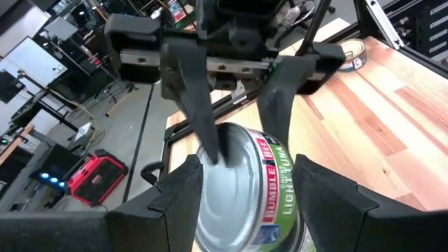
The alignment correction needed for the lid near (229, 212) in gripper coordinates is 0.8 centimeters left and 4.2 centimeters down.
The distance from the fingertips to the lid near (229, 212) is 4.6 centimeters.
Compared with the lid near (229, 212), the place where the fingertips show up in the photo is higher.
